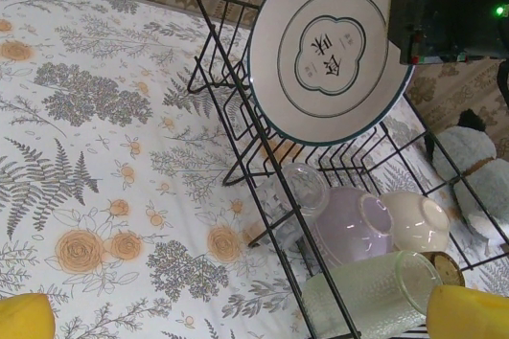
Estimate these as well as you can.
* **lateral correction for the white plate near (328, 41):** Right
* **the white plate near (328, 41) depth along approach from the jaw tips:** 35.1 cm
